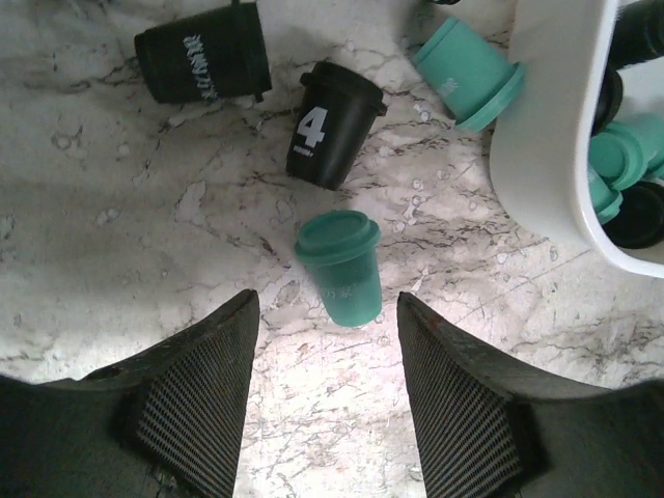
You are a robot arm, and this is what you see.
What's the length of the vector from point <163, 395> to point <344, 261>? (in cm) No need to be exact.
10
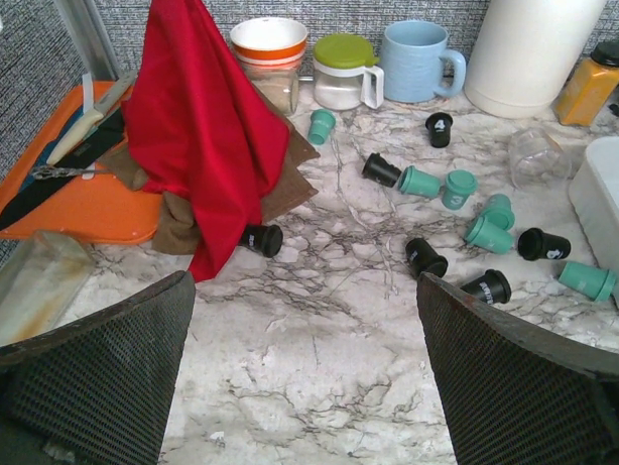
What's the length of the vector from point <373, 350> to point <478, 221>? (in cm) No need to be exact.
18
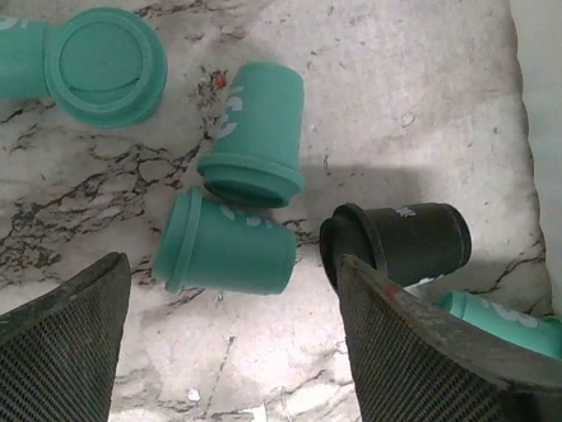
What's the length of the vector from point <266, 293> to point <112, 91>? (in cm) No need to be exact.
8
